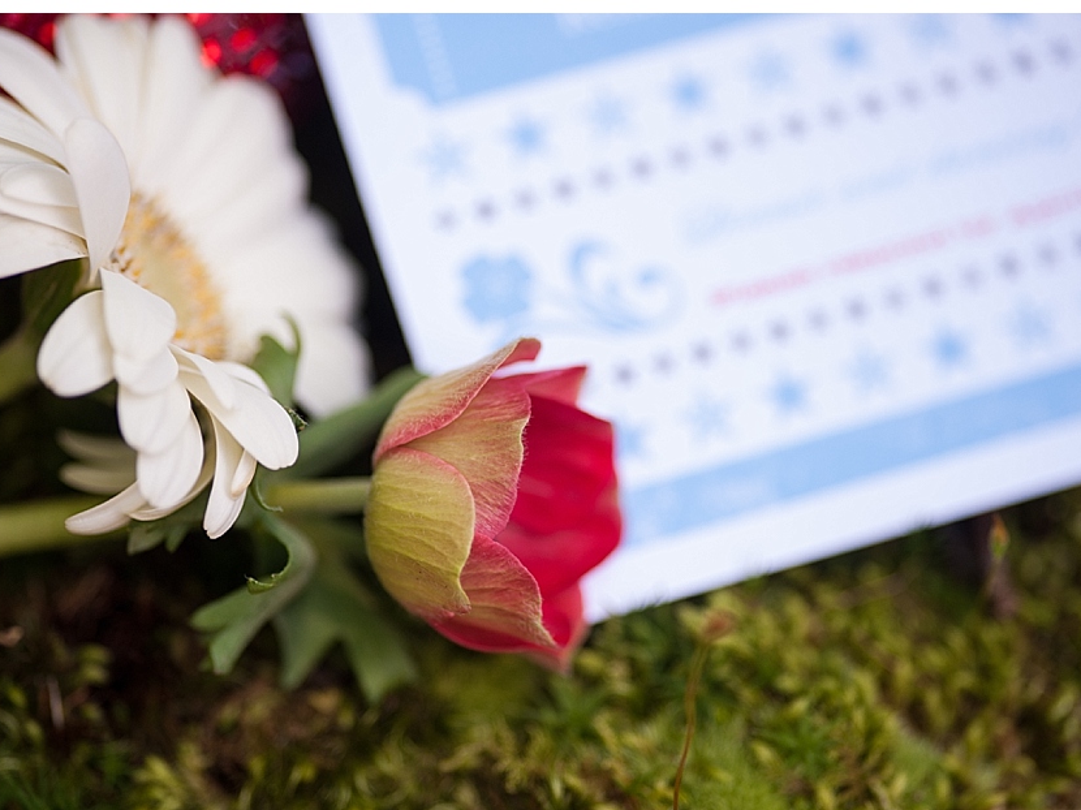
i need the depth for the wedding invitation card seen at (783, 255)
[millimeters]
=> About 219 millimeters.
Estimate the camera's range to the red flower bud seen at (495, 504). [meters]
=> About 0.158 meters.
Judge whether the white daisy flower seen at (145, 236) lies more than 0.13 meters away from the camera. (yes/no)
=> Yes.
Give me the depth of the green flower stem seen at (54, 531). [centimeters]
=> About 18.7 centimeters.
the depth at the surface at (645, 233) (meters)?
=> About 0.217 meters.
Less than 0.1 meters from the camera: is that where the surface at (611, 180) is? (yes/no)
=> No.
